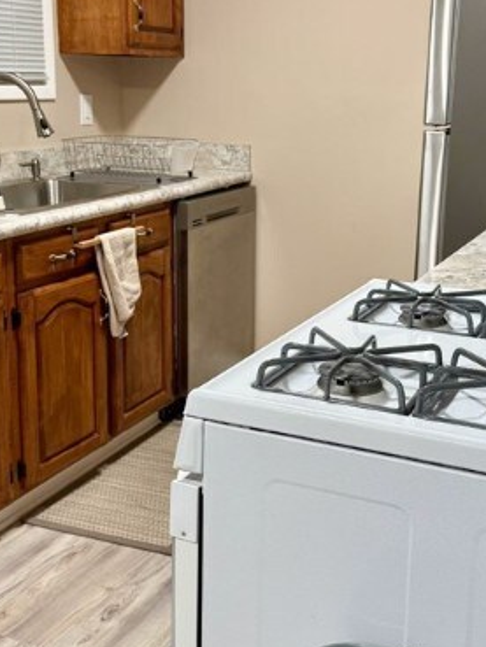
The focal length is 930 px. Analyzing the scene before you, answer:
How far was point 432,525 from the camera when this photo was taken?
1066 mm

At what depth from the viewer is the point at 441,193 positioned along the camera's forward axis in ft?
9.76

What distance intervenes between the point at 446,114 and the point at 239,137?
4.15 feet

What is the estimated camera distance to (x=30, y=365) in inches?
111

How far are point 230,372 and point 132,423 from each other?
2.20 m

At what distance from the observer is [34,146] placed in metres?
3.64

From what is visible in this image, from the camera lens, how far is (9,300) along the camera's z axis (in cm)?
269

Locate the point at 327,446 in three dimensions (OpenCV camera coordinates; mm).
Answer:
(100, 145, 1109)

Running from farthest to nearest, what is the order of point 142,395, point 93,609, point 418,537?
point 142,395, point 93,609, point 418,537

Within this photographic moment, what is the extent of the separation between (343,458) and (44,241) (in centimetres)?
187

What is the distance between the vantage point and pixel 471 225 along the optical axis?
2953 millimetres

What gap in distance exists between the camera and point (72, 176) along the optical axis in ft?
12.6

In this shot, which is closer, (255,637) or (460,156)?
(255,637)

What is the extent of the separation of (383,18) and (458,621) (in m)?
3.00

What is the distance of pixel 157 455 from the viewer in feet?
11.2

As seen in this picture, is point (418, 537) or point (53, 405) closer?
point (418, 537)

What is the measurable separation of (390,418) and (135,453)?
2.43 m

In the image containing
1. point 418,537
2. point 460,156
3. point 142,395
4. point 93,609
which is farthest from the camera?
point 142,395

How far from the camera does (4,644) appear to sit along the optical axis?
2.30 meters

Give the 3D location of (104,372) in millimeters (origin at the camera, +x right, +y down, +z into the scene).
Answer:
(-470, 165, 3193)

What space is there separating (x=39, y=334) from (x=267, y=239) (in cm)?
146

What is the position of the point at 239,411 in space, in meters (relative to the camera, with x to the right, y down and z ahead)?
(0.00, 0.11, 1.16)

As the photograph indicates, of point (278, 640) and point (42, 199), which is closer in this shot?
point (278, 640)
